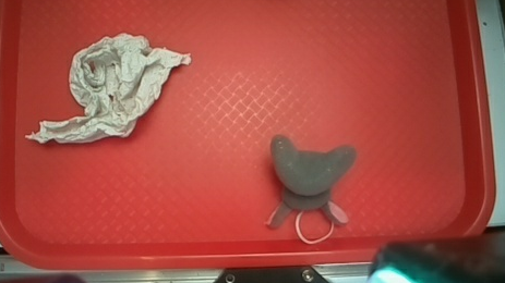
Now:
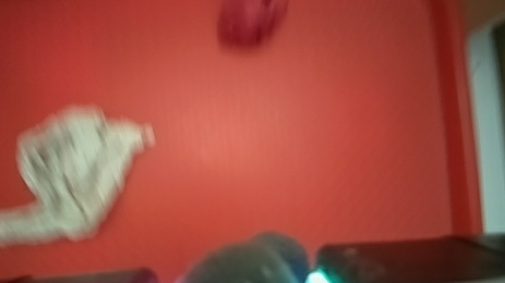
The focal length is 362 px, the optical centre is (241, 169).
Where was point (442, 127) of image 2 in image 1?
[451, 72]
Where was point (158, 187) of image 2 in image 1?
[191, 106]
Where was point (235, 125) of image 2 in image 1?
[263, 56]
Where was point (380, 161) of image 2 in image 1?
[394, 97]
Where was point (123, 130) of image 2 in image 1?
[165, 52]
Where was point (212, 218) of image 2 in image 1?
[238, 137]
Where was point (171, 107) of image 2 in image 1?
[207, 37]
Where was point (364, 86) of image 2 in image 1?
[381, 30]
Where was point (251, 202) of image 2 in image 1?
[275, 126]
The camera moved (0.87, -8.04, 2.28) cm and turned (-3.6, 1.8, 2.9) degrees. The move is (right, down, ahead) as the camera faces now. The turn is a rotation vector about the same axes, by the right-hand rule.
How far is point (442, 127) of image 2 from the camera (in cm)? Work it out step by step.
In image 1: (451, 72)
Lens distortion: too large to triangulate
Depth ≈ 28.4 cm
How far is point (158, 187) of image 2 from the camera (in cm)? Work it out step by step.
In image 1: (191, 106)
Lens distortion: small
Corrected for the turn = (191, 106) rotated by (3.6, -1.8, -2.9) degrees = (175, 85)
Disparity in y = 85 - 187 = -102 px
Pixels from centre = 85 - 169 = -84 px
Depth = (focal length × move down - pixels from centre × move ahead) / disparity = (362 × (-8.04) - (-84) × 2.28) / (-102) = (-2910.48 - (-191.52)) / (-102) = -2718.96 / (-102) = 26.7 cm
